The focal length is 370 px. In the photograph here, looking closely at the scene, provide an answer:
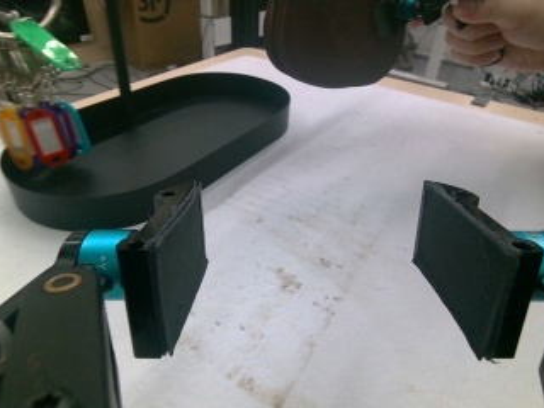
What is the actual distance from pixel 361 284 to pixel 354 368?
0.058 m

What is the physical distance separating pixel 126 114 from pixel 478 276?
0.381 meters

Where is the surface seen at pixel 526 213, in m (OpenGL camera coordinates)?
(0.216, -0.008, -0.307)

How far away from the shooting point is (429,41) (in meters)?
3.034

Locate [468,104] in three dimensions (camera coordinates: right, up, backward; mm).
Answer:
(279, 141, -517)

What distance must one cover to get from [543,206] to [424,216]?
0.917 ft

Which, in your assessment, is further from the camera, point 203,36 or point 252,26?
point 203,36

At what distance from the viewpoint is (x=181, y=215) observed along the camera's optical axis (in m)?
0.091

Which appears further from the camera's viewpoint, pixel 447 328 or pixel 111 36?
pixel 111 36

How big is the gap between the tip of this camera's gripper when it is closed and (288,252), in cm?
14.3

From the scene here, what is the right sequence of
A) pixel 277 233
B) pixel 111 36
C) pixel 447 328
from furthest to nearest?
pixel 111 36 > pixel 277 233 > pixel 447 328

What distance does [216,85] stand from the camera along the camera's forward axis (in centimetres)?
46.8

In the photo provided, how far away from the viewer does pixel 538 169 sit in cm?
37.2

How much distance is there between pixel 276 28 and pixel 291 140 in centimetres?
15.7

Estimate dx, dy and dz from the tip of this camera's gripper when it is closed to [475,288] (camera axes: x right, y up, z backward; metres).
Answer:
(0.034, -0.012, 0.031)

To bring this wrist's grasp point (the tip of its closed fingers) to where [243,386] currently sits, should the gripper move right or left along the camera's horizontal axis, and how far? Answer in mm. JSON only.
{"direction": "left", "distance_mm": 25}

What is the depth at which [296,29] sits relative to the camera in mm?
247

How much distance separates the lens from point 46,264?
23.6 cm

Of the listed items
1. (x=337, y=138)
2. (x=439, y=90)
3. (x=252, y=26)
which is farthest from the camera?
(x=252, y=26)

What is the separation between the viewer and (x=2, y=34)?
0.825ft

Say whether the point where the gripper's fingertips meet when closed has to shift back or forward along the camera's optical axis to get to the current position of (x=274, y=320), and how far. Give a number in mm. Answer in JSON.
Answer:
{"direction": "forward", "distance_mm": 96}

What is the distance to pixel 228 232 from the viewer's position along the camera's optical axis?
10.59 inches

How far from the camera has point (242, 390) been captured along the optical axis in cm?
17.7

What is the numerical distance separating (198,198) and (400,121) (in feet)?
1.288

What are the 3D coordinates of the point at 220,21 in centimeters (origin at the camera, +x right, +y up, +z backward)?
(-29.8, 105.2, -212.2)

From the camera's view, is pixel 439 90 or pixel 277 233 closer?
pixel 277 233

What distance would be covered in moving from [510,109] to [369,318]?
45.5cm
